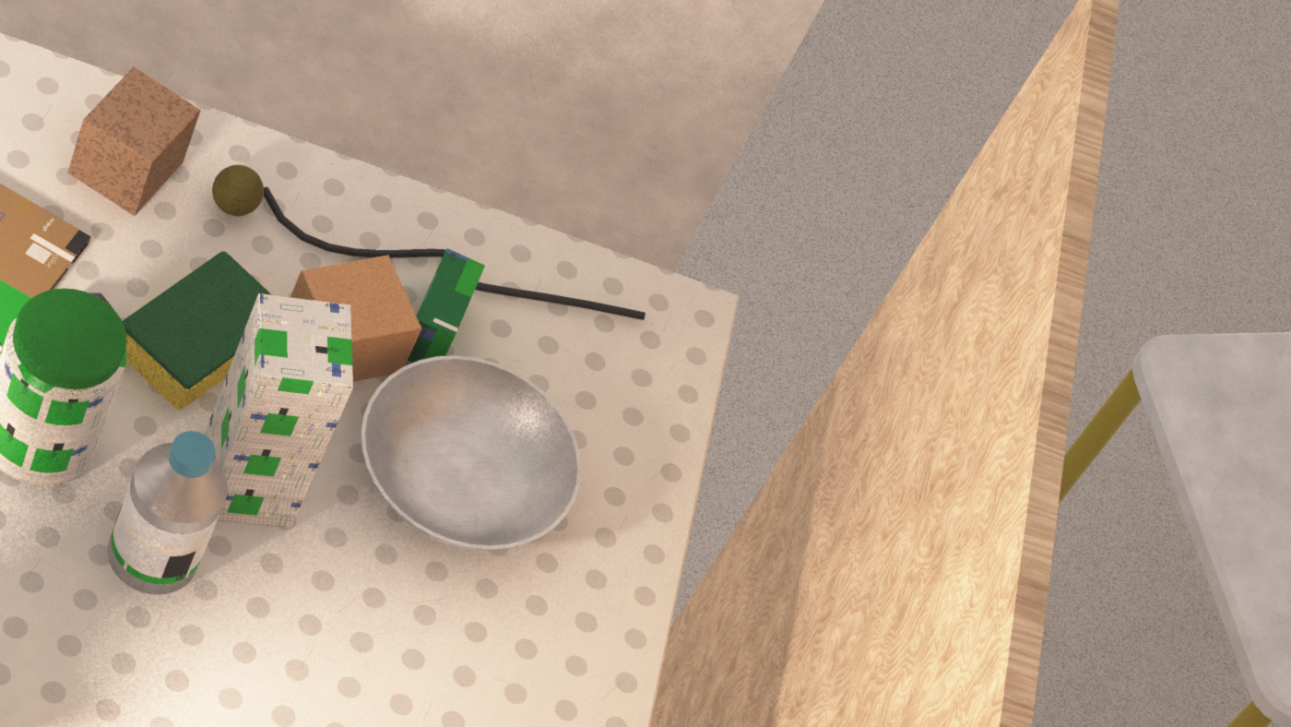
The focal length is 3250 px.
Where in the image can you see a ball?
[238,190]

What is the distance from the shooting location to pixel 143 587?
2.313 meters

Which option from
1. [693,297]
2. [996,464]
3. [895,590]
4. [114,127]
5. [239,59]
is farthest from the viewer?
[239,59]

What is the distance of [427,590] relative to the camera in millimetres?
2395

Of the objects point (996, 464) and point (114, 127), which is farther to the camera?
point (114, 127)

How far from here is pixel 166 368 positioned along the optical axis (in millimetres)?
2392

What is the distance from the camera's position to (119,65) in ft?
9.948

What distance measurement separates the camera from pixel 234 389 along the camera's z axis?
2304mm

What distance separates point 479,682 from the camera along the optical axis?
2.365 meters

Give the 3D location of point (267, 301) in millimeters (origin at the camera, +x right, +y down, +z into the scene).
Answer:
(-262, -43, 2258)

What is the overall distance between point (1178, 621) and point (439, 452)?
146.4 centimetres

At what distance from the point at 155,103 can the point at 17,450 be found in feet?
1.057

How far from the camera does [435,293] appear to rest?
2486 millimetres

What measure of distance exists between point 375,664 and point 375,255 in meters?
0.364

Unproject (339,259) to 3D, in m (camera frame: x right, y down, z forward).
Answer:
(-0.239, -0.081, 2.541)

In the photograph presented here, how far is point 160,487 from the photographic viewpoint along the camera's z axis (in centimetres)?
223.7

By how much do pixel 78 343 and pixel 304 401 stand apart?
0.161m
